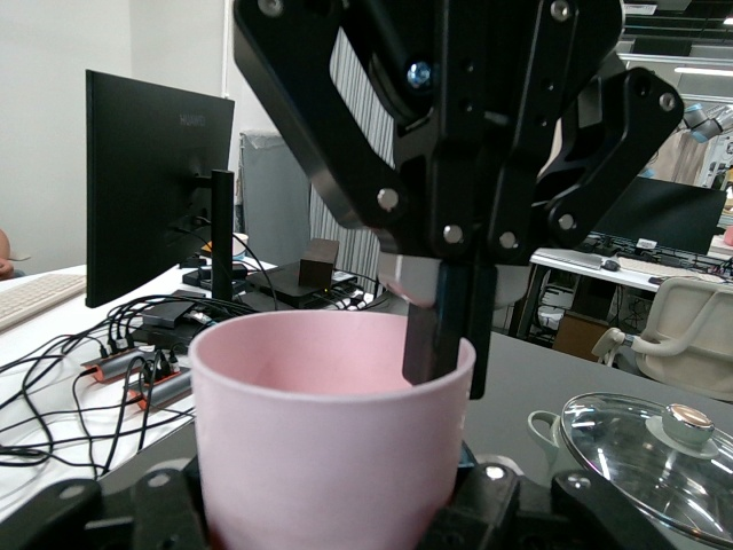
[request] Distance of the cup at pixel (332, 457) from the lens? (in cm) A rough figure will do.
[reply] Roughly 8 centimetres from the viewpoint.
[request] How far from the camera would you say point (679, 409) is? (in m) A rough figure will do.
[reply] 0.49 metres from the camera.
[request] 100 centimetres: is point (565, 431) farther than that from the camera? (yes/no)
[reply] No
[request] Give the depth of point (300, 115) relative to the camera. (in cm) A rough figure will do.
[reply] Approximately 11 centimetres.
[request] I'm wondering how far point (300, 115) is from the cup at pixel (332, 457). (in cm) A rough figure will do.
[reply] The distance is about 8 centimetres.
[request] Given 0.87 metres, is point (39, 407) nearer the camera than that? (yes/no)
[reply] Yes
